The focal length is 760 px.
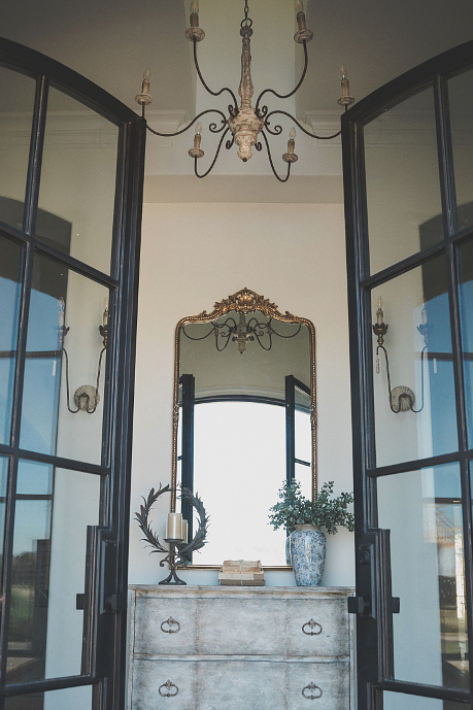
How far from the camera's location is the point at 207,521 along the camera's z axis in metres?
4.33

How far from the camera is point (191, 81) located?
3689 mm

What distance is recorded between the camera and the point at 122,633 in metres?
2.36

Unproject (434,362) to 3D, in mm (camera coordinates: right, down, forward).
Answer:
(592, 23, 2287)

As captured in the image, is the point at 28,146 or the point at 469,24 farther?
the point at 469,24

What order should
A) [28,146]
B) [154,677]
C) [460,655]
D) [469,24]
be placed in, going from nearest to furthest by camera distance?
[460,655] < [28,146] < [469,24] < [154,677]

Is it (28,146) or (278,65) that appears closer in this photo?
(28,146)

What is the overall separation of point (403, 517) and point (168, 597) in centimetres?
190

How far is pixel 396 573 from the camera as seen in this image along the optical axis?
225 cm

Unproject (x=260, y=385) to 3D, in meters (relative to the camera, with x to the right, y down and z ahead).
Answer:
(0.14, 0.19, 4.55)

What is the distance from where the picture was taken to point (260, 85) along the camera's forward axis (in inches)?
164

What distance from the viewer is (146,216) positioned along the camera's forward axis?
4.74 metres

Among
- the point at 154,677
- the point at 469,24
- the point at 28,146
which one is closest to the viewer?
the point at 28,146

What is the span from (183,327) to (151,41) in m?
1.75

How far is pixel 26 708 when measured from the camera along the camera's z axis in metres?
2.01

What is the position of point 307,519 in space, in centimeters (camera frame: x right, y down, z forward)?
(39, 91, 415)

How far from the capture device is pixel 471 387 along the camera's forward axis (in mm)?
2130

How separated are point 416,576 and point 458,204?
43.2 inches

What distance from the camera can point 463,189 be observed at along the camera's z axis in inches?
89.3

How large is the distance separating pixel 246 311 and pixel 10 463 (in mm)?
2709

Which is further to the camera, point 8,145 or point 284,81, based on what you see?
point 284,81

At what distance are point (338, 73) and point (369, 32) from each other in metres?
0.37

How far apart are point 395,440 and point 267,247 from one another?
2570mm
